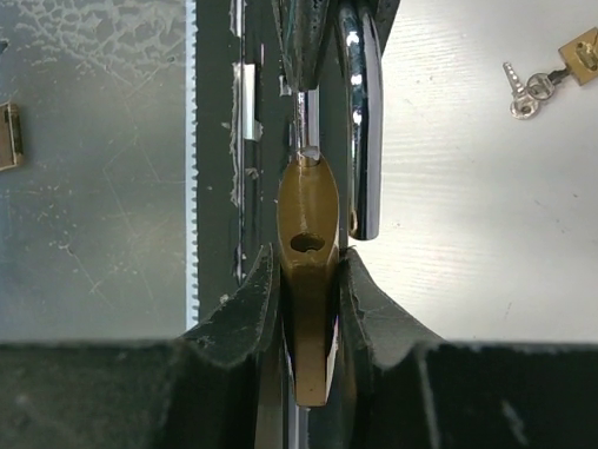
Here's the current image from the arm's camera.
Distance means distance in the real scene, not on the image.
range the spot at pixel column 354, row 8 to the spot at pixel column 515, row 235:
28.8 cm.
less depth (the spot at pixel column 238, row 282 vs the spot at pixel column 354, row 8):
The spot at pixel column 354, row 8.
sensor-to-spot at pixel column 363, row 118 distance:
9.7 cm.
the spot at pixel column 582, row 229 or the spot at pixel column 444, row 350 in front:
The spot at pixel column 444, row 350.
Euclidean distance the spot at pixel column 444, row 350 to the spot at pixel column 238, row 282:
41.8 cm.
measured distance the spot at pixel column 582, row 229 to the spot at pixel column 512, row 156:
7.0 cm.
